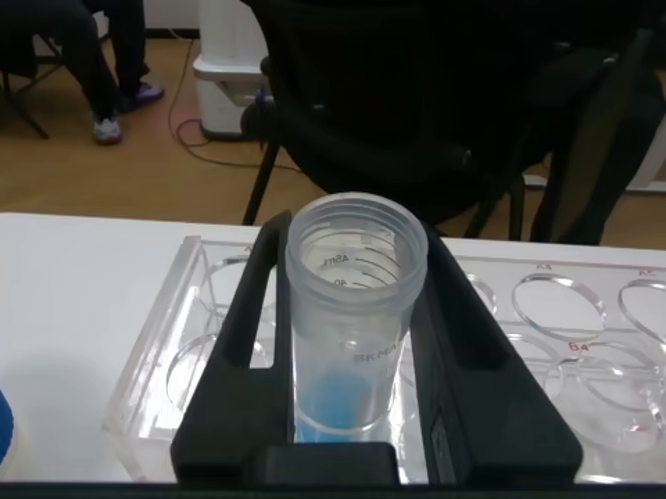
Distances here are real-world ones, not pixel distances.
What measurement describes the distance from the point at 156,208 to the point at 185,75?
1189 millimetres

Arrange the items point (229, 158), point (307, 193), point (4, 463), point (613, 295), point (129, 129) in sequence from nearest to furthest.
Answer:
point (4, 463), point (613, 295), point (307, 193), point (229, 158), point (129, 129)

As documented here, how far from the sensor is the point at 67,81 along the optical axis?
2251 millimetres

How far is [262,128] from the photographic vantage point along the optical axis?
5.875 feet

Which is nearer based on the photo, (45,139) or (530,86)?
(530,86)

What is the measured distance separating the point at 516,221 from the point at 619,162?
0.251m

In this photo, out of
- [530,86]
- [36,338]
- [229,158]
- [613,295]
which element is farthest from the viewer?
[229,158]

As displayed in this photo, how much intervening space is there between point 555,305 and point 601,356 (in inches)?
1.43

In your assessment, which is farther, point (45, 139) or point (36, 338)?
point (45, 139)

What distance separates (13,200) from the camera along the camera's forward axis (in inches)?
58.10

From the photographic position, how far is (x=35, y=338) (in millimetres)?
217

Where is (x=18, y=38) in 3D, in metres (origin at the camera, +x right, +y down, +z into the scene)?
(-1.250, -0.842, 1.696)

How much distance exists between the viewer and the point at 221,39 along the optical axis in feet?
5.414

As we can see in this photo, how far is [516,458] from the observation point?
72mm

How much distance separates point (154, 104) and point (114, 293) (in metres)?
2.098

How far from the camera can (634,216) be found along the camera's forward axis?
59.80 inches

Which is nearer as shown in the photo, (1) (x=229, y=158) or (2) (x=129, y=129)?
(1) (x=229, y=158)

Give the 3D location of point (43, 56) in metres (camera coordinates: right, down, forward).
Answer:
(-1.604, -1.074, 2.375)

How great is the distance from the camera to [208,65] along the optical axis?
5.526ft

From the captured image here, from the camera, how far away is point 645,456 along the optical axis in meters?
0.181

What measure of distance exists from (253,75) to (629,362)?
1.683 metres

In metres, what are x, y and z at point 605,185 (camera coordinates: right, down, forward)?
(0.616, -0.146, 1.043)

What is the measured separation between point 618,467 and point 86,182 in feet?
5.765
